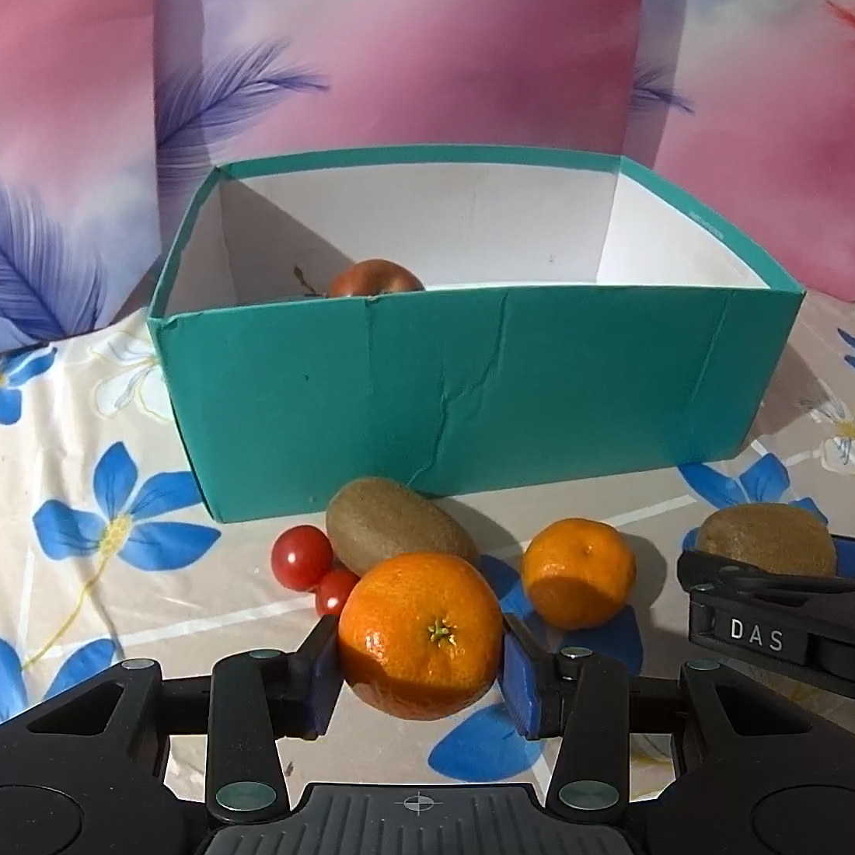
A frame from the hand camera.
Which is smaller in the real world: the box at (594, 326) or the small glossy cherry tomato at (300, 550)?
1) the box
2) the small glossy cherry tomato
2) the small glossy cherry tomato
With the box at (594, 326) as the goal, is the required motion of the flowered cloth at (2, 529) to the left or to the right in the image?
1) right
2) left
1) right
Left or right: which way does the apple travel to reach the flowered cloth at (2, 529) in this shot?
1) left
2) right
1) left
As the camera sees it, how much left or right, up or down, and forward or back does the small glossy cherry tomato at (300, 550) need to travel to get to the flowered cloth at (2, 529)?
1) left 0.171 meters, then up 0.003 meters, then forward 0.023 meters
2) right 0.171 meters, then up 0.003 meters, then forward 0.023 meters
1) left 0.171 meters, then up 0.003 meters, then forward 0.023 meters
Look at the apple. Is the box at (594, 326) closer to the camera than that, or farther?
1) farther
2) closer
2) closer
Considering only the image's vertical axis, to reach the small glossy cherry tomato at (300, 550), which way does the box at (594, 326) need to move?
1) down
2) up
1) down
The small glossy cherry tomato at (300, 550) remains still. In the picture, must the apple travel down or up to get to it?
1) down
2) up
1) down
